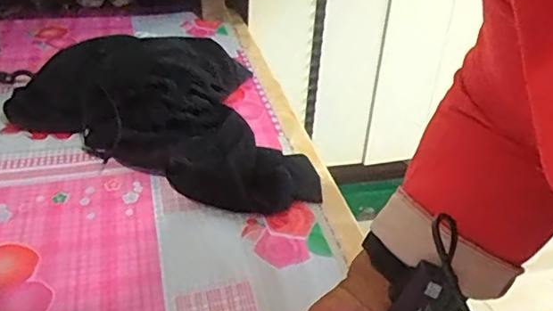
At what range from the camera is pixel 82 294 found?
62.8cm

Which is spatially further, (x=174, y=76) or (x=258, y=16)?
(x=258, y=16)

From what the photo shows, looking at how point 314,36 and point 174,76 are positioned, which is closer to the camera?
point 174,76

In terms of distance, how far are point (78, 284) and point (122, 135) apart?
28.4 cm

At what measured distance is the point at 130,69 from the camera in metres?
0.99

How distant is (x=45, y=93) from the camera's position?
0.93 m

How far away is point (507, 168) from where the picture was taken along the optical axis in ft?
1.47

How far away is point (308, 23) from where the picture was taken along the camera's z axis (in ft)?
4.44

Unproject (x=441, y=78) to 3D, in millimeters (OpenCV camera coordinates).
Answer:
(468, -217, 1558)

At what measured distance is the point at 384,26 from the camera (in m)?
1.42

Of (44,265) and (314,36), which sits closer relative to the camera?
(44,265)

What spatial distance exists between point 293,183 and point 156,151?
0.697ft

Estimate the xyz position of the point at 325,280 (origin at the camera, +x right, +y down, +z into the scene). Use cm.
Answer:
(5.8, 14.9, 66.3)

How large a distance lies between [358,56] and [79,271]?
98.9cm

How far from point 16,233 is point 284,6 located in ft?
2.70

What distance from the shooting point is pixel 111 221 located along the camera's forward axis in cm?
74.4

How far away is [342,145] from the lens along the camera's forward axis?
158.0cm

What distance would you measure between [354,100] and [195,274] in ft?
3.15

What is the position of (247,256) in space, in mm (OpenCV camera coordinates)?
(-36, 124, 685)

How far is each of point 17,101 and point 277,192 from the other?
471 millimetres

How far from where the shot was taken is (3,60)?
106.8 centimetres

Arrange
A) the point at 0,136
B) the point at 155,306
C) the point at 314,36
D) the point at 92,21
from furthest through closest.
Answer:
1. the point at 314,36
2. the point at 92,21
3. the point at 0,136
4. the point at 155,306

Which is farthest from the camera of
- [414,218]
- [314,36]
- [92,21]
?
[314,36]
